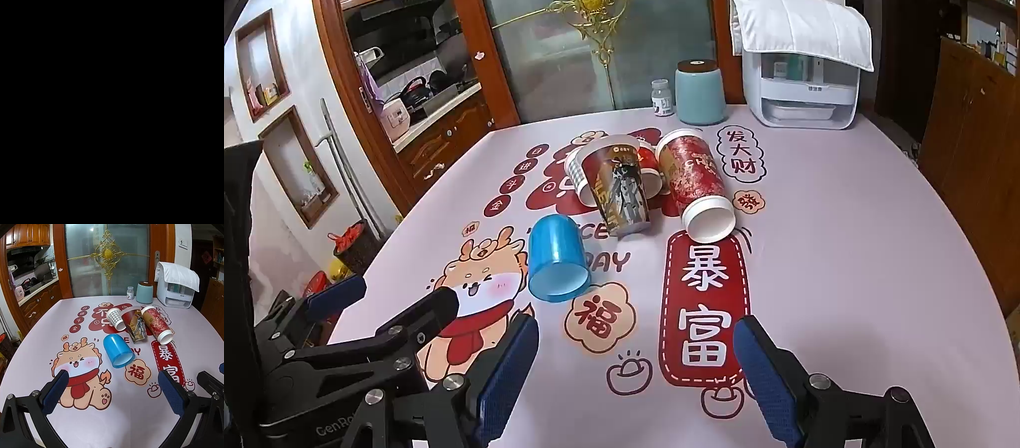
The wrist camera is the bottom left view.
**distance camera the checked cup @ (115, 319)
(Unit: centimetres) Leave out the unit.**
42.4

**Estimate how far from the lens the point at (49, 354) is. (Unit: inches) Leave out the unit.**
14.1

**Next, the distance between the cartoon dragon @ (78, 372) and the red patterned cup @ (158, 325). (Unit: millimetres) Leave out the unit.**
325

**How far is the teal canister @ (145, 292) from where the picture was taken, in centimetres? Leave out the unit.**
59.7

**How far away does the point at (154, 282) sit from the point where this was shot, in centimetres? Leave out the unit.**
67.5

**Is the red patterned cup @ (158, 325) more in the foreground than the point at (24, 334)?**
Yes

